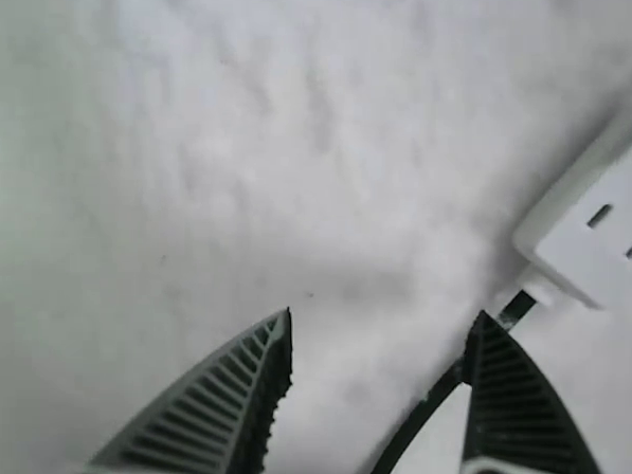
[request] Depth to the spot at pixel (x=624, y=398), please. I need it in millimetres. Answer in JSON.
[reply] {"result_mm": 140}
[request] Depth to the outlet socket near (x=606, y=222), please. I need it in millimetres. Answer in JSON.
[reply] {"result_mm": 116}
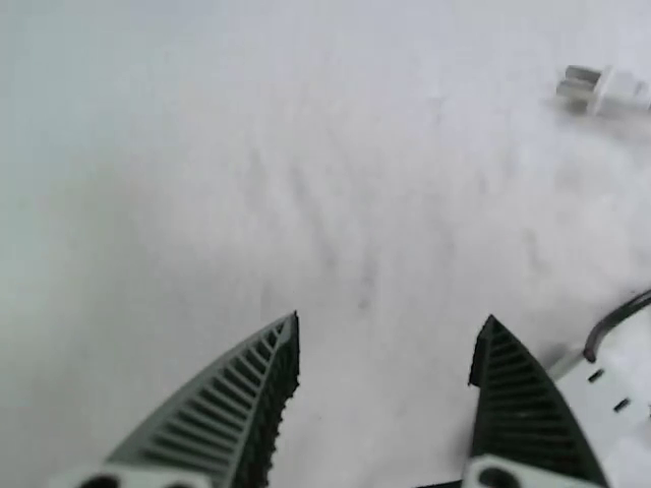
[request] Depth to the loose white plug near (x=602, y=90), please. I need it in millimetres. Answer in JSON.
[reply] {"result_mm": 201}
[request] Depth to the spot at pixel (x=263, y=230), please. I need it in millimetres. Answer in JSON.
[reply] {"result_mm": 215}
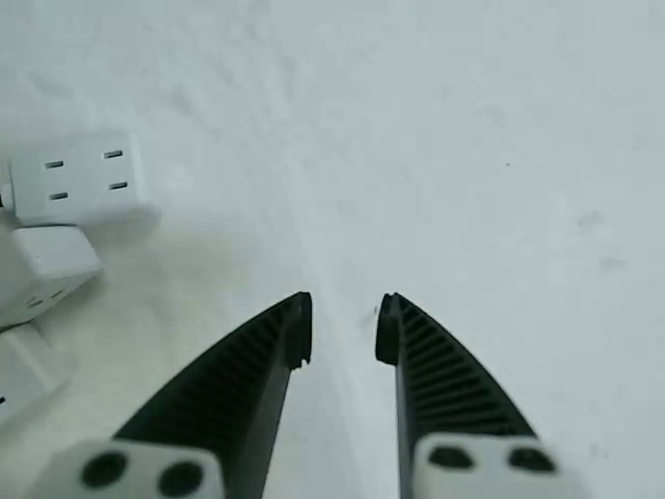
[request] Depth to the spot at pixel (x=149, y=50), please. I need it in millimetres. Answer in JSON.
[reply] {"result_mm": 191}
[request] Depth to the four-slot socket near (x=78, y=177), please. I need it in millimetres. Answer in JSON.
[reply] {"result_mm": 173}
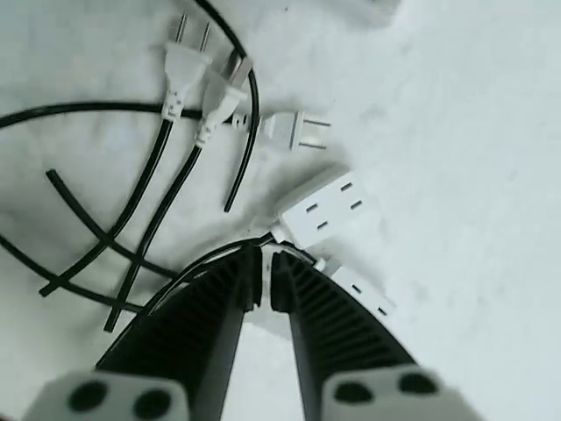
[request] Depth to the loose plug near (x=294, y=130), please. I need it in millimetres. Answer in JSON.
[reply] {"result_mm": 210}
[request] Depth to the white outlet block near (x=326, y=206), please. I need it in millimetres. Answer in JSON.
[reply] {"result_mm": 213}
